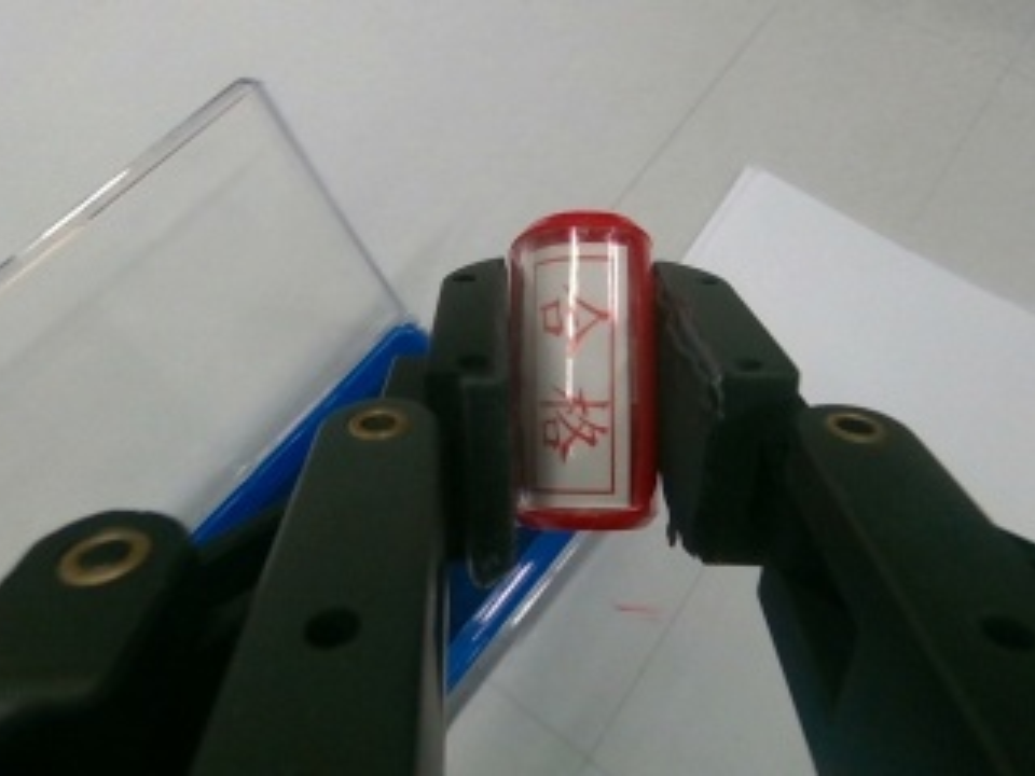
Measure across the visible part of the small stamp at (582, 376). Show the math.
Physical size ≈ 4.6 cm
Edges: (582, 211), (582, 528)
Size in pixels = 528 - 211 = 317 px
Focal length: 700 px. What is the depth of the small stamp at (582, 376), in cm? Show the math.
Distance from the camera = focal length · physical size / size in pixels = 700 · 4.6 / 317 = 10.2 cm
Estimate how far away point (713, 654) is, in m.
0.199
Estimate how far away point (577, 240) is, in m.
0.102
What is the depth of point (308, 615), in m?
0.054
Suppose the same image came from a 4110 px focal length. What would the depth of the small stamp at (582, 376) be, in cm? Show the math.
Distance from the camera = focal length · physical size / size in pixels = 4110 · 4.6 / 317 = 59.6 cm
